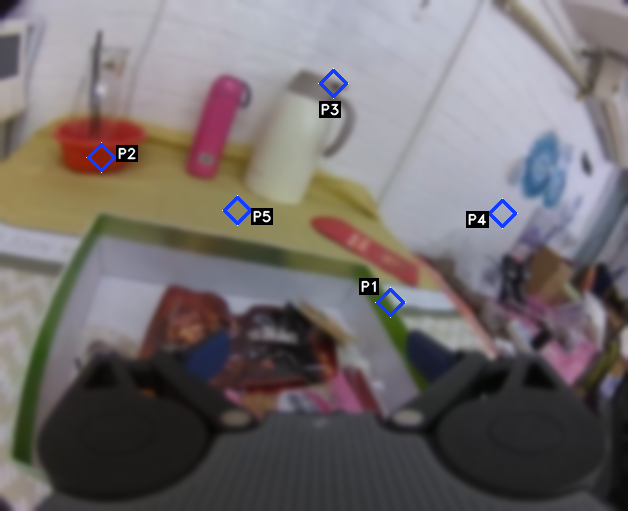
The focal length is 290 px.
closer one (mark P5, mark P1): mark P1
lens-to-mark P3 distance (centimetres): 46.1
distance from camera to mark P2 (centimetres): 33.8
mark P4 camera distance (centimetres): 101.1
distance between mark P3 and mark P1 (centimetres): 40.8
